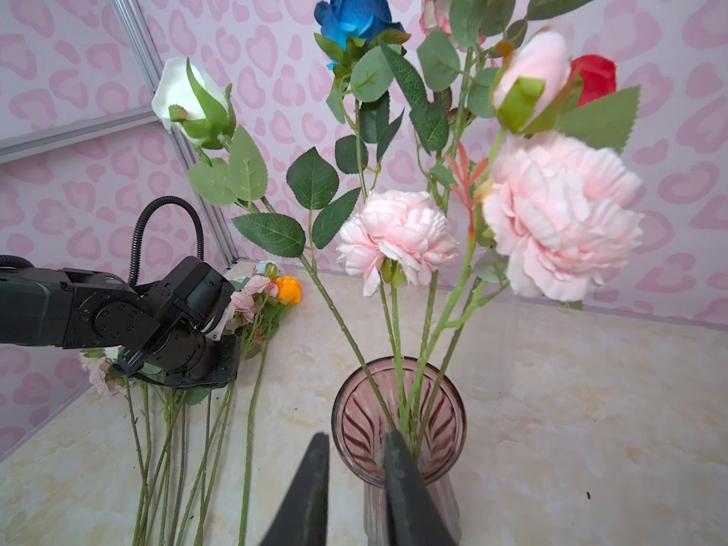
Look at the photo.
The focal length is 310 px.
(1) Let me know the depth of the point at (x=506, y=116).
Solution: 12.3 cm.
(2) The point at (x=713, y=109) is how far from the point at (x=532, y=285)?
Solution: 49.0 cm.
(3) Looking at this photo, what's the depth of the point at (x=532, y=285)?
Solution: 13.8 cm.
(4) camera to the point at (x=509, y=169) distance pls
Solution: 13.4 cm.
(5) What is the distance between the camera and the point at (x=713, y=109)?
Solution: 39.9 cm.
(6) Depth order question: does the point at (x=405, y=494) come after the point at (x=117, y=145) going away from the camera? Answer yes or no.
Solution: No.
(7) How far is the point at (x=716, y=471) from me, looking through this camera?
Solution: 35.1 cm.
